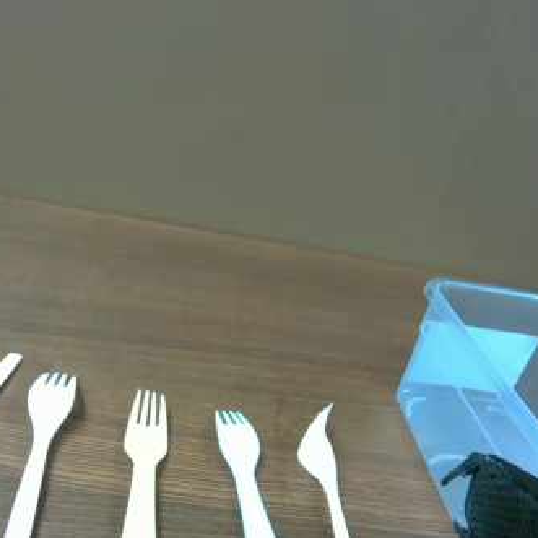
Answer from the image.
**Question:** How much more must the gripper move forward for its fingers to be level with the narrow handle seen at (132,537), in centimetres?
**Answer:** Approximately 11.5 centimetres.

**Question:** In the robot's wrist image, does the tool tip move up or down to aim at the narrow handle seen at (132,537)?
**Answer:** The answer is down.

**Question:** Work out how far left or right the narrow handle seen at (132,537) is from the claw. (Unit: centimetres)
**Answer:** I'd say 4.3 centimetres to the left.

